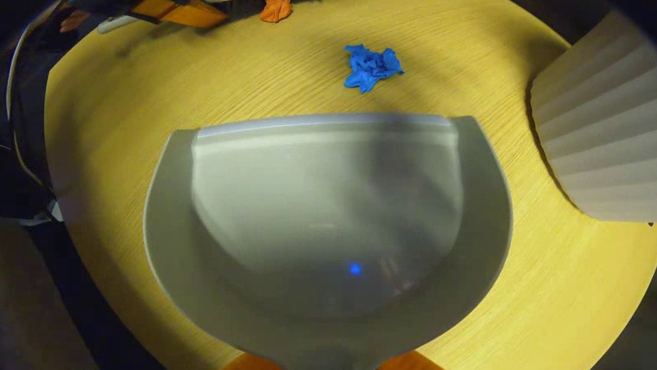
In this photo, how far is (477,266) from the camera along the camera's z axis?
11.8 cm

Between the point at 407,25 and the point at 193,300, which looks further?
the point at 407,25

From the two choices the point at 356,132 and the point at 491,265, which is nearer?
the point at 491,265

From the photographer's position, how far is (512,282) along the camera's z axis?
0.17m

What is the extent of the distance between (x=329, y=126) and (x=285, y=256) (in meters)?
0.10

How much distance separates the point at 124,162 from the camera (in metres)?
0.20

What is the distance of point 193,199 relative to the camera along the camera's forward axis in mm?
165

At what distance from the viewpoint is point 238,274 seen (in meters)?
0.15

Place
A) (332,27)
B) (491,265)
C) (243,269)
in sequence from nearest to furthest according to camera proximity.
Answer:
(491,265)
(243,269)
(332,27)

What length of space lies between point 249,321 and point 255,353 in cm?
3.1

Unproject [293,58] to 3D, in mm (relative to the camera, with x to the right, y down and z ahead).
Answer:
(-31, -132, 212)

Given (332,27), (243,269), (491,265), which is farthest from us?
(332,27)

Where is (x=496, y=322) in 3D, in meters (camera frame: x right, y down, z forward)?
(0.147, 0.128, 0.161)

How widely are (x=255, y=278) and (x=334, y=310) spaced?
54 millimetres

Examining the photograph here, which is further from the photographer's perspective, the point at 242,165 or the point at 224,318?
the point at 242,165

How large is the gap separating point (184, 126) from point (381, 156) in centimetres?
17.1

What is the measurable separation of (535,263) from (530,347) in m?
0.10

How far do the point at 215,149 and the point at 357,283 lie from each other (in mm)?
144

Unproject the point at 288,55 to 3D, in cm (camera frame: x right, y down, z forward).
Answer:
(-3.6, -13.7, 21.3)

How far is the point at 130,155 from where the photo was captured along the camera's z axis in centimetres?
20.1

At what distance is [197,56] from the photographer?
21.8cm

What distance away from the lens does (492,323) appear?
16.1 cm

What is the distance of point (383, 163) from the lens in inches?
6.82
